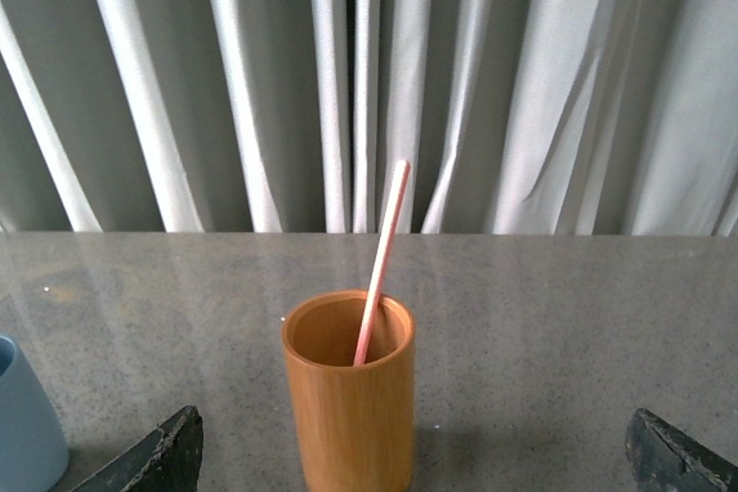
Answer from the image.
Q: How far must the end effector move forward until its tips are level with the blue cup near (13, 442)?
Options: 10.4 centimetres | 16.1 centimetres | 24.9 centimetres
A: 16.1 centimetres
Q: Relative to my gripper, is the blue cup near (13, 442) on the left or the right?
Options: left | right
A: left
